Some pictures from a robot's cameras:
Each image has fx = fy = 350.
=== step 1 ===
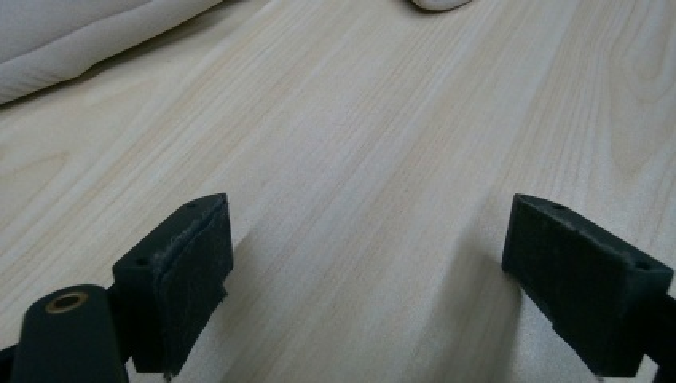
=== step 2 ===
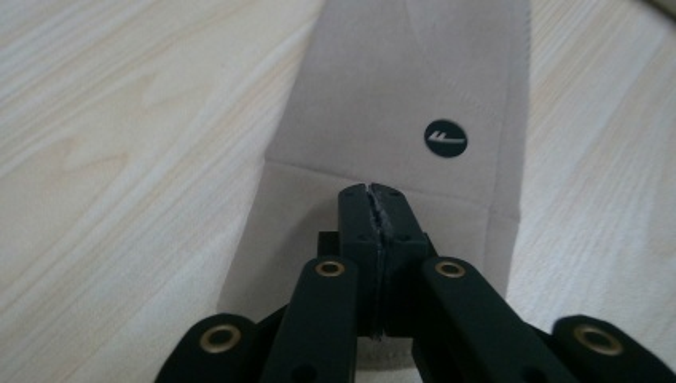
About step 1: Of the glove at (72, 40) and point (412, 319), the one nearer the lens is point (412, 319).
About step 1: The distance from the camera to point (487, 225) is 11.2 centimetres.
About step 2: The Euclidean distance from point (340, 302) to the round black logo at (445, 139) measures 8.0 centimetres.
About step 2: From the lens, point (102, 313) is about 11.5 centimetres away.
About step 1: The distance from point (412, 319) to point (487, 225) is 4.0 centimetres.
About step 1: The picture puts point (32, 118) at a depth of 13.1 centimetres.
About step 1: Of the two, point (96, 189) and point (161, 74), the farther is point (161, 74).
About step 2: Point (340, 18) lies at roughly 15.6 centimetres from the camera.
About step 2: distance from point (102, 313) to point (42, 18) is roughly 13.7 centimetres
